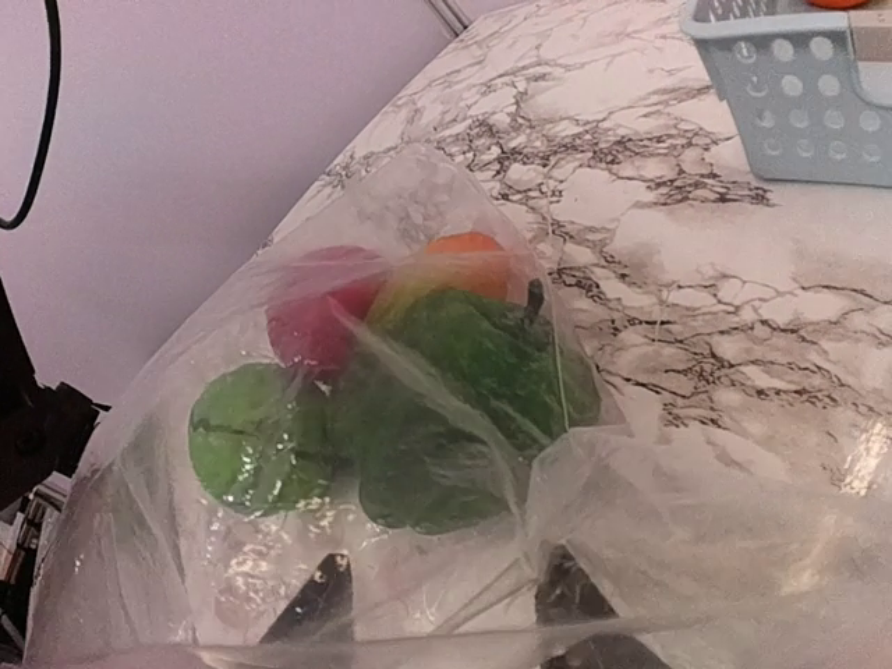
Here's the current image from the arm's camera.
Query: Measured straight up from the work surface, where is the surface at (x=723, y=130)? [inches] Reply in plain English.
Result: Relative to the work surface, the height of the surface at (x=723, y=130) is 0.0 inches.
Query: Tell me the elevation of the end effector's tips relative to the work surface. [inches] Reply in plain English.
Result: The fingertips are 2.9 inches off the work surface.
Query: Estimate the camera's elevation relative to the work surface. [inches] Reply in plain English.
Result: The camera is 6.2 inches above the work surface.
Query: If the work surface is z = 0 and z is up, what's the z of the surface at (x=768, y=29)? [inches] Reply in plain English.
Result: Relative to the work surface, the height of the surface at (x=768, y=29) is 3.3 inches.
